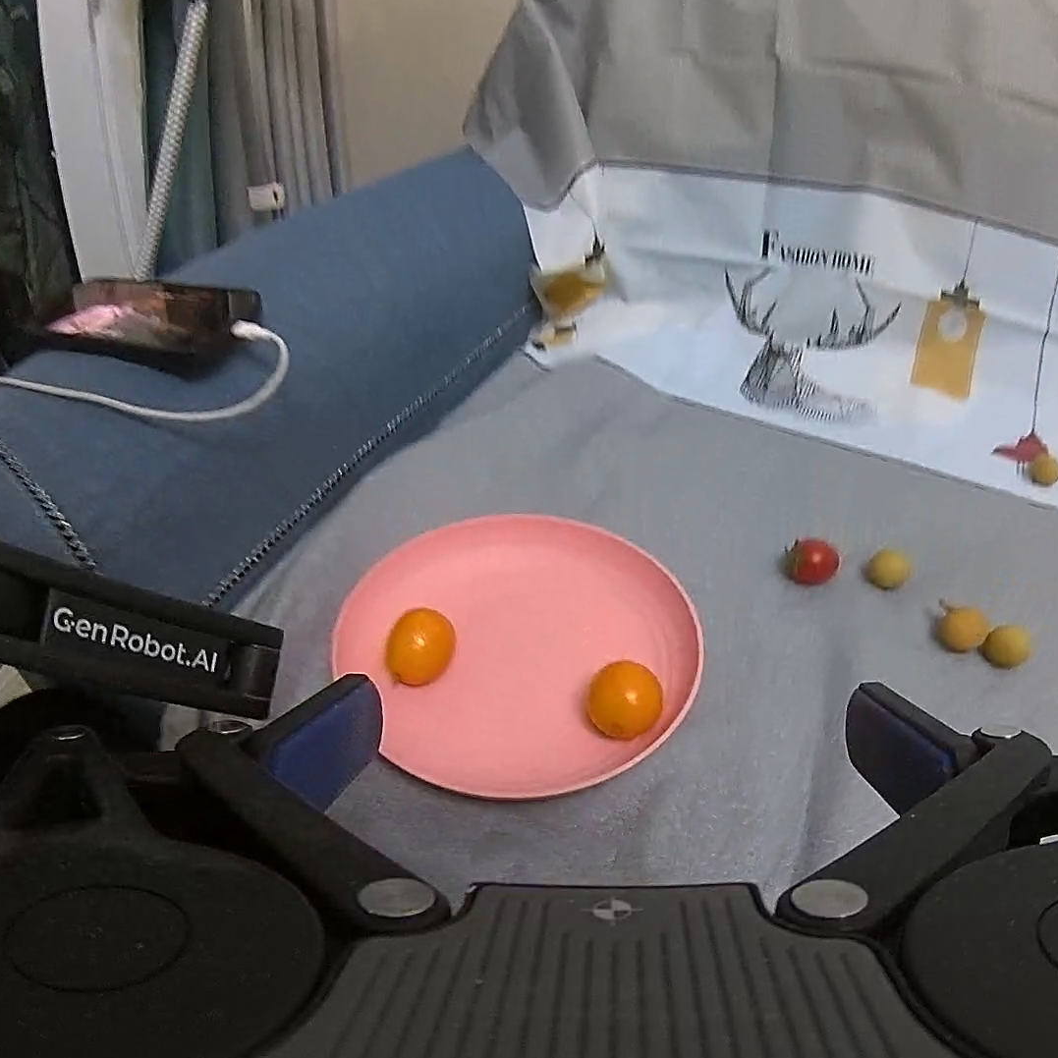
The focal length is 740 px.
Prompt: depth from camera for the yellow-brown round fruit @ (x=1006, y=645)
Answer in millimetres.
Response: 403 millimetres.

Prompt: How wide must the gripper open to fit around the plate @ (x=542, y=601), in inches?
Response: 7.9 inches.

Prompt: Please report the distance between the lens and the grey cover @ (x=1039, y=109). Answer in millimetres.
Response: 545 millimetres.

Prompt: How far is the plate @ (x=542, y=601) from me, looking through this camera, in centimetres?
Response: 43.1 centimetres.

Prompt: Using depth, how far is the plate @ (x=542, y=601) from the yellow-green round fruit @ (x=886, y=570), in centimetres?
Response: 22.4 centimetres.

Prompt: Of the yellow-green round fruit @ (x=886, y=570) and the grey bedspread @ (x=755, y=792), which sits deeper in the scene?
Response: The yellow-green round fruit.

